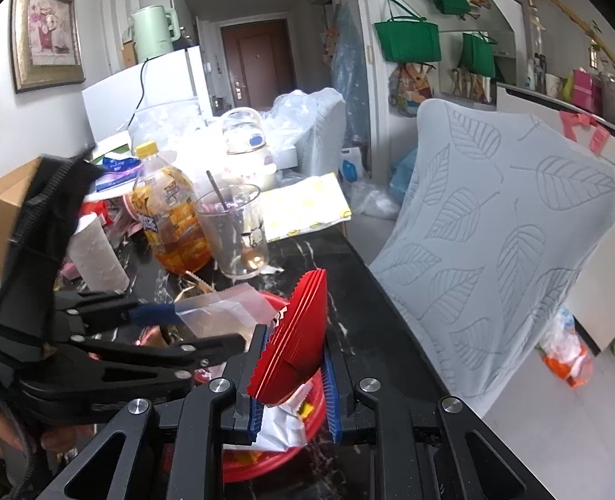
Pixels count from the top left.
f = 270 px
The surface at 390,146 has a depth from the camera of one thousand eight hundred sixty millimetres.
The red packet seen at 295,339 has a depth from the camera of eighty-eight millimetres.
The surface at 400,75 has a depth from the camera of one thousand five hundred nineteen millimetres.
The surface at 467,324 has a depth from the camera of three hundred ninety-seven millimetres.
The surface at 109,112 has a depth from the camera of seven hundred thirty-four millimetres.
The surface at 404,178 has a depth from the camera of one thousand four hundred ninety-four millimetres.
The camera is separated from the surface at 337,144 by five hundred seventy-two millimetres.
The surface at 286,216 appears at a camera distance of four hundred nineteen millimetres.
